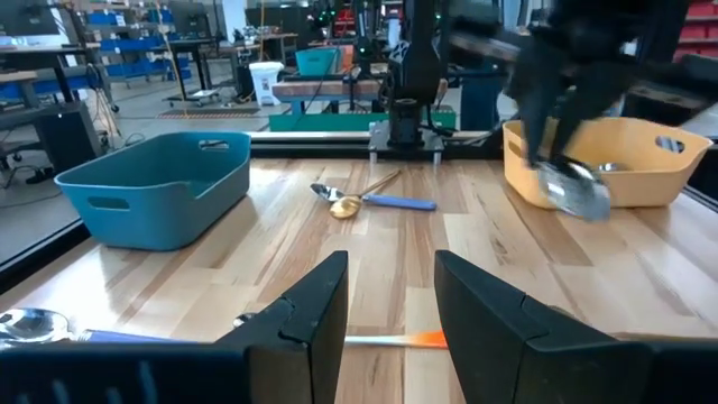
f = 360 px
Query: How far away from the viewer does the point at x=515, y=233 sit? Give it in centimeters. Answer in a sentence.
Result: Relative to the camera, the point at x=515, y=233 sits at a depth of 39.6 cm.
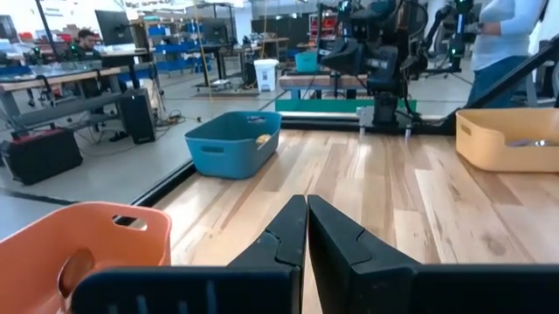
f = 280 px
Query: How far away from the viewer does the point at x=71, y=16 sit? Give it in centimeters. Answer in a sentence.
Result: Relative to the camera, the point at x=71, y=16 sits at a depth of 358.7 cm.
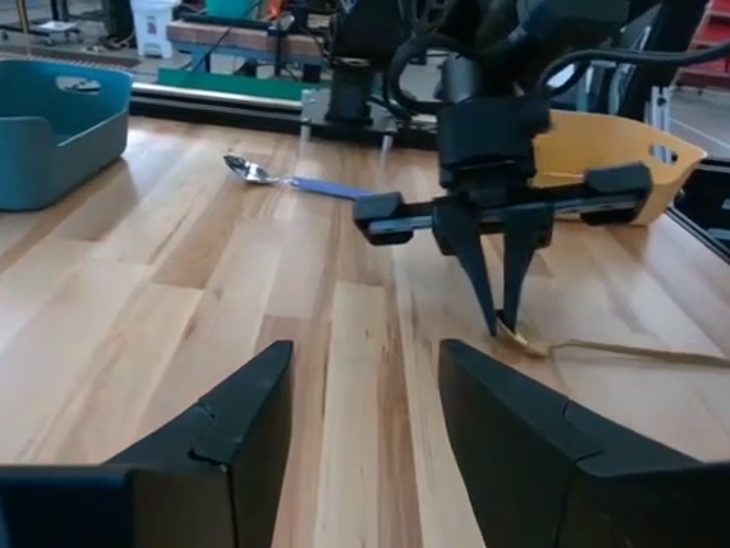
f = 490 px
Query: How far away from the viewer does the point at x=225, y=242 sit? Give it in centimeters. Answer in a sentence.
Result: Relative to the camera, the point at x=225, y=242 sits at a depth of 38.5 cm.
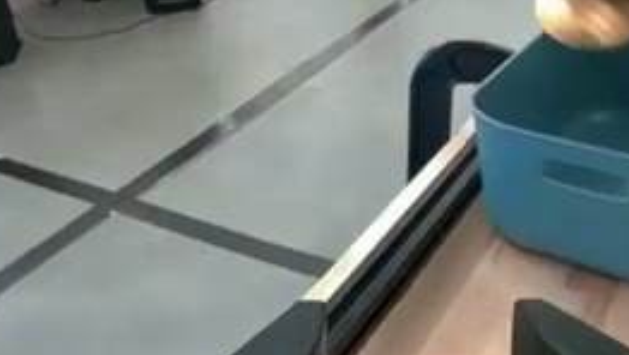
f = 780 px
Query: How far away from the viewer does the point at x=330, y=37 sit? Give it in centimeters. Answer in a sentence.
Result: Relative to the camera, the point at x=330, y=37 sits at a depth of 313.4 cm.
